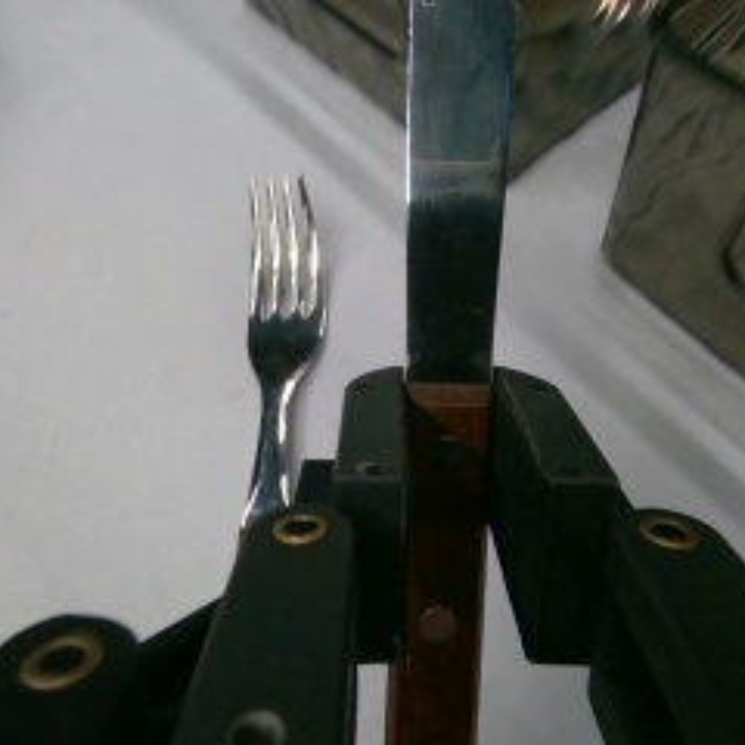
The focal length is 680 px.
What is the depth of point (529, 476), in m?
0.077
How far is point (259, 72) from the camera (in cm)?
25.5
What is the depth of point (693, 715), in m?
0.050
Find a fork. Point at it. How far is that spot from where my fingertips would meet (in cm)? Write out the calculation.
Where the fingertips would meet: pixel (431, 412), depth ≈ 11.2 cm
Fork: pixel (290, 308), depth ≈ 20.8 cm
Ahead = object depth − fingertip depth = 20.8 − 11.2 = 9.6 cm
Right of the fingertips ≈ -3.6 cm
Down from the fingertips ≈ -2.6 cm
Straight-line distance = √(ahead² + right² + down²) = √(9.6² + (-3.6)² + (-2.6)²) = 10.6 cm
